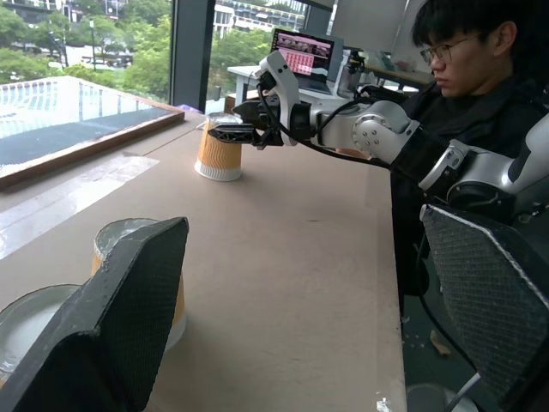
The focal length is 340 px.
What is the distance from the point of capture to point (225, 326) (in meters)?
0.271

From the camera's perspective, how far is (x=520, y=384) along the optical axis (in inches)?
2.37

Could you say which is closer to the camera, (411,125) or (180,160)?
(411,125)

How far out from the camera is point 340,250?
0.394 metres

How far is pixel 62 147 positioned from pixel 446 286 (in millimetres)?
502

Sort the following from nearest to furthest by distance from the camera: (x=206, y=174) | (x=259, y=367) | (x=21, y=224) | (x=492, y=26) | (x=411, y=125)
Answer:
(x=259, y=367) → (x=21, y=224) → (x=411, y=125) → (x=206, y=174) → (x=492, y=26)

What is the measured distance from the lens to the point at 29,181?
392 millimetres

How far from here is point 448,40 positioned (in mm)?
686

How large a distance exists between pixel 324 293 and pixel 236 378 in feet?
0.407

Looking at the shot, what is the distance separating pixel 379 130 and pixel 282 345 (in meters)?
0.250

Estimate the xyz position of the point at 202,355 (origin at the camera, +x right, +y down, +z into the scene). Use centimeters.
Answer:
(-5.4, 10.7, 24.5)

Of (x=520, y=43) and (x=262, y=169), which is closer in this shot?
(x=262, y=169)

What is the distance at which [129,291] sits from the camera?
0.212 ft

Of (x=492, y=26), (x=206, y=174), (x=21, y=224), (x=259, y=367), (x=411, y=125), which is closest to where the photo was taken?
(x=259, y=367)

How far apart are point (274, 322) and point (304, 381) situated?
2.19 inches

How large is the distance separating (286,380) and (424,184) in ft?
0.871

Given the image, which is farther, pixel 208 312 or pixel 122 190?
pixel 122 190

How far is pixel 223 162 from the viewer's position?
48.2 centimetres

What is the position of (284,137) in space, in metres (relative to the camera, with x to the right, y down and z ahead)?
(0.010, -0.091, 0.434)

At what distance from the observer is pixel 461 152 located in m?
0.372

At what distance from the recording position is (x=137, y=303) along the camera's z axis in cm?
6.7

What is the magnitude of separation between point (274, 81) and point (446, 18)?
0.482m

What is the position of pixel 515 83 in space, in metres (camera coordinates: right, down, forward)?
(0.488, -0.256, 0.683)
